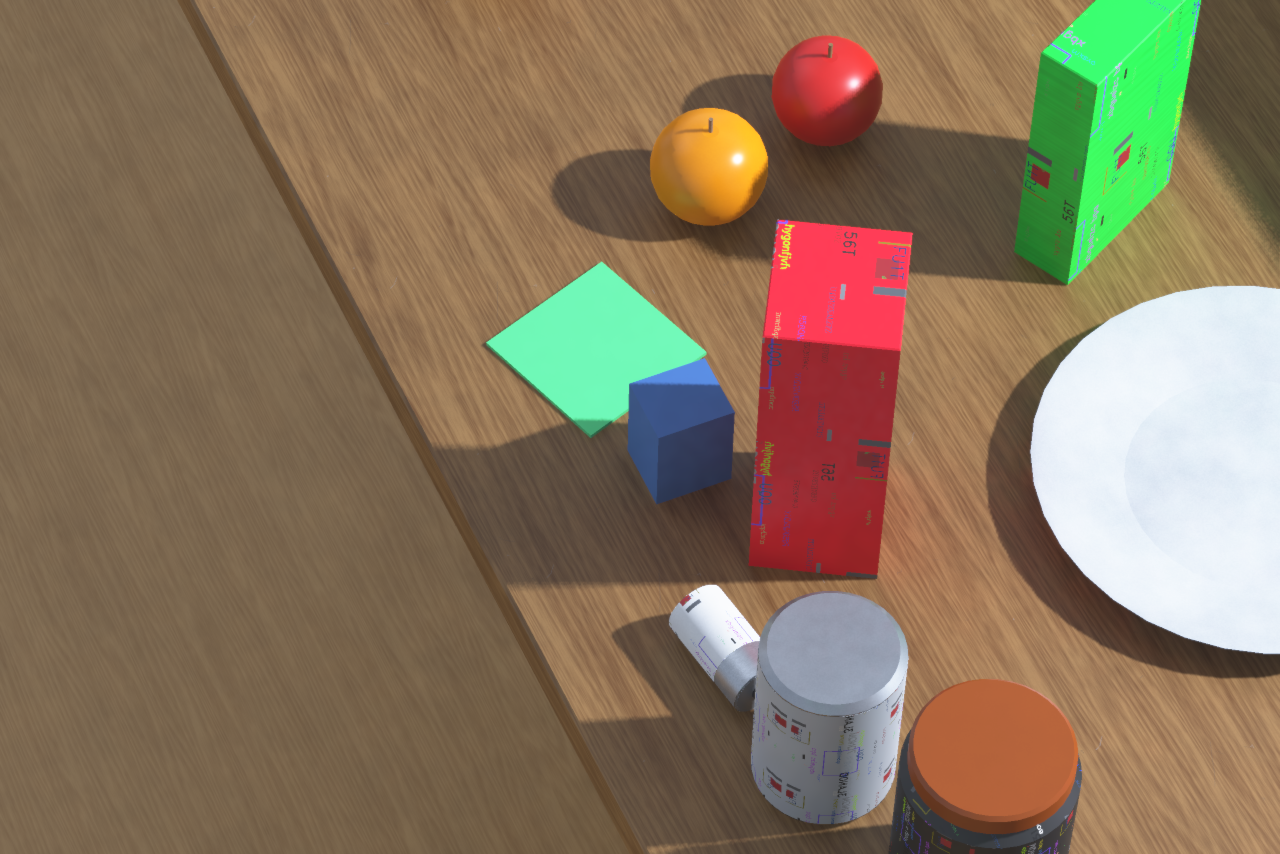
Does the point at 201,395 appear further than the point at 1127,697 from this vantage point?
Yes

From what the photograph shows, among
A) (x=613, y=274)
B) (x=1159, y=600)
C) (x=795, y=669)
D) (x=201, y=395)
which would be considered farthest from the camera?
(x=201, y=395)

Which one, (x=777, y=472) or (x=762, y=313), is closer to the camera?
(x=777, y=472)

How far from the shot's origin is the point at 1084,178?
2.298 m

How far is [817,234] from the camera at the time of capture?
2.135 metres

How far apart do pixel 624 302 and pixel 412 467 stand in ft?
2.299

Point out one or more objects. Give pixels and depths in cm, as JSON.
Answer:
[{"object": "tile", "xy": [593, 347], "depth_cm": 233.9}, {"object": "block", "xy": [680, 431], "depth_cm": 223.5}]

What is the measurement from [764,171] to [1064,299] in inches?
7.15

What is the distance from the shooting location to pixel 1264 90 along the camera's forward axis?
2461mm

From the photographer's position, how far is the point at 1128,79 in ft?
7.447

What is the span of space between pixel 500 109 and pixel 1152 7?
1.300ft

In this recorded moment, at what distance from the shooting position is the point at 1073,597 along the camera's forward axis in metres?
2.246

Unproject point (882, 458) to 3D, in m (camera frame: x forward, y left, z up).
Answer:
(2.165, -0.123, -0.016)

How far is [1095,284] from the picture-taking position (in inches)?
93.44

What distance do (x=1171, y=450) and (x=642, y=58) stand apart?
1.319 feet

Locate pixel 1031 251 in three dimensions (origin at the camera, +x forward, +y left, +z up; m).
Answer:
(2.374, -0.218, 0.098)

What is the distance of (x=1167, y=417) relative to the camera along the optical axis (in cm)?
231.3

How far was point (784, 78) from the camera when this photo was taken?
2399 millimetres
